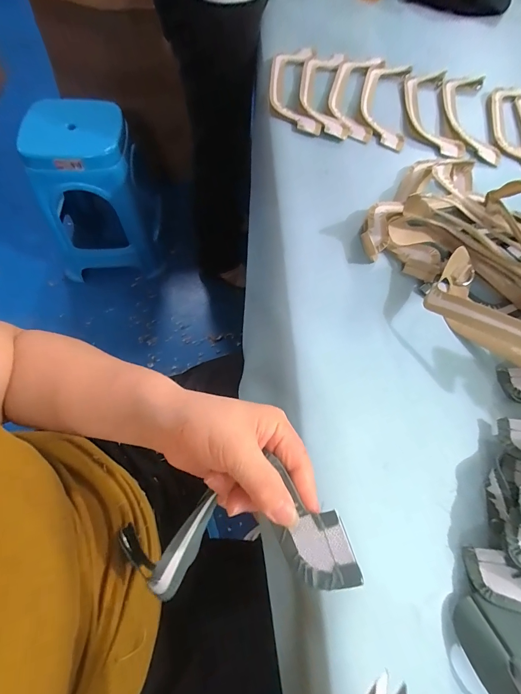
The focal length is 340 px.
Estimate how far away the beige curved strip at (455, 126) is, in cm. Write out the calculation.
Edges: (472, 77), (490, 165)
Physical size ≈ 16.1 cm
Size in pixels = √((490 - 472)² + (165 - 77)²) = 90 px
Distance = focal length · physical size / size in pixels = 340 · 16.1 / 90 = 60.8 cm
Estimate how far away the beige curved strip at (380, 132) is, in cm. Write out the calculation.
Edges: (400, 66), (392, 150)
Physical size ≈ 15.0 cm
Size in pixels = √((400 - 392)² + (150 - 66)²) = 84 px
Distance = focal length · physical size / size in pixels = 340 · 15.0 / 84 = 60.7 cm
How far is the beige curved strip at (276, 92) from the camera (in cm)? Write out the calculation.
Edges: (305, 48), (315, 136)
Physical size ≈ 15.6 cm
Size in pixels = √((315 - 305)² + (136 - 48)²) = 89 px
Distance = focal length · physical size / size in pixels = 340 · 15.6 / 89 = 59.6 cm
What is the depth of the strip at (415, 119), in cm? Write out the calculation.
Edges: (429, 74), (450, 158)
Physical size ≈ 15.4 cm
Size in pixels = √((450 - 429)² + (158 - 74)²) = 87 px
Distance = focal length · physical size / size in pixels = 340 · 15.4 / 87 = 60.2 cm
